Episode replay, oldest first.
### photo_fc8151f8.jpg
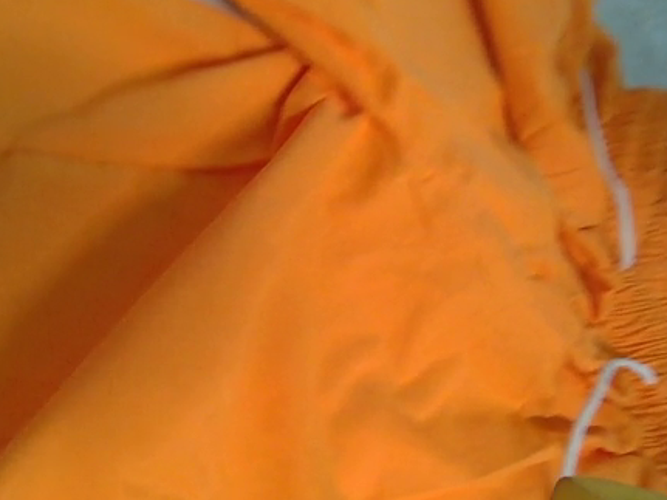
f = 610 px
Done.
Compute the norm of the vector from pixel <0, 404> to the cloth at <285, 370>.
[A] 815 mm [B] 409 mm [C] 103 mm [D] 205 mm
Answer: C
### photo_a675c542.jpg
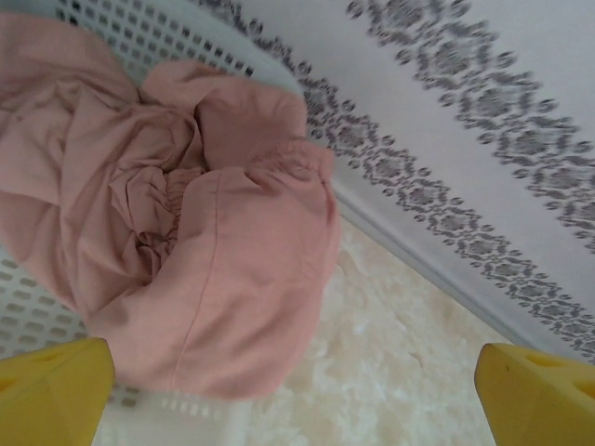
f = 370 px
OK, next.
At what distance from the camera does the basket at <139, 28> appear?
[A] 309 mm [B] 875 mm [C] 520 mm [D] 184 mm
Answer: A
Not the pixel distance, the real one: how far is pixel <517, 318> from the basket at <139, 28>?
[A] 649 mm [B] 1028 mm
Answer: A
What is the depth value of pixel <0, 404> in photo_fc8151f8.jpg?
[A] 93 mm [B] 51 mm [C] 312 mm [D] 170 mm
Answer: D
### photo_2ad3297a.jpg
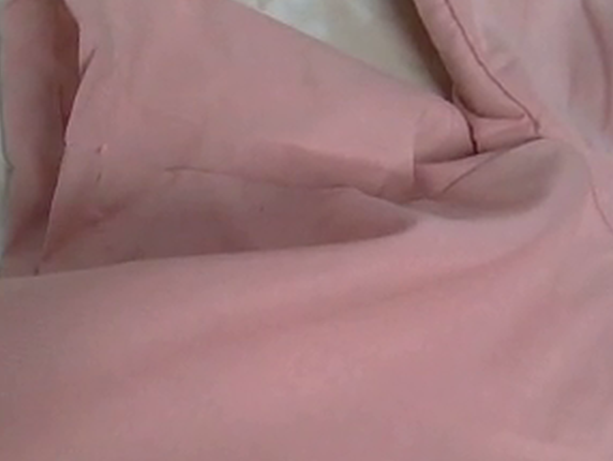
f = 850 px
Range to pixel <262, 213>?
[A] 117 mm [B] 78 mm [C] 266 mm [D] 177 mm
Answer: C
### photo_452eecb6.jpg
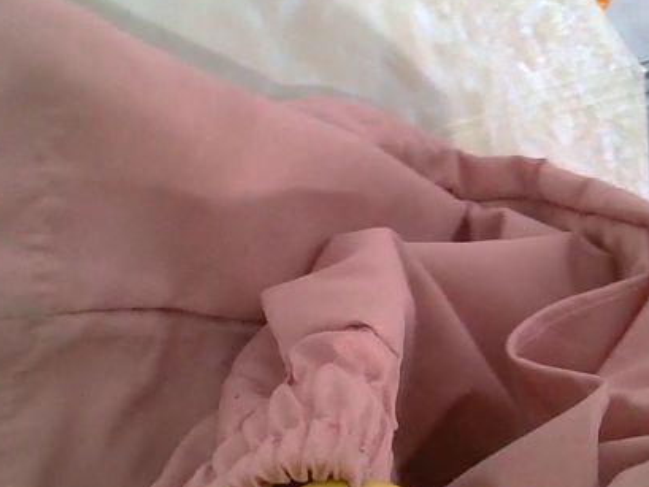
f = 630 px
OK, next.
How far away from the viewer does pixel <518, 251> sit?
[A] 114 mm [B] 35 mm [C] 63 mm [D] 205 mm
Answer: D
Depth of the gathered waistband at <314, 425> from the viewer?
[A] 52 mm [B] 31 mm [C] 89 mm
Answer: C
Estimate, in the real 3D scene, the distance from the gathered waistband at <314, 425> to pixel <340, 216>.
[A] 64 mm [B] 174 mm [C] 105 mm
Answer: C
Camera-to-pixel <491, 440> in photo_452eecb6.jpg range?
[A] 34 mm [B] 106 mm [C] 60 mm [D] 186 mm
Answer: D
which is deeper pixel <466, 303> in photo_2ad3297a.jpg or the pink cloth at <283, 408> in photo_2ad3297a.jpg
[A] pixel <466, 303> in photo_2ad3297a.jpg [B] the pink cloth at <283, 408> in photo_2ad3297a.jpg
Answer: A
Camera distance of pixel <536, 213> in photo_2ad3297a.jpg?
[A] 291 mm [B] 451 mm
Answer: A
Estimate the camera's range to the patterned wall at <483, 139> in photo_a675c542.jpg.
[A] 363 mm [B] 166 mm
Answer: A
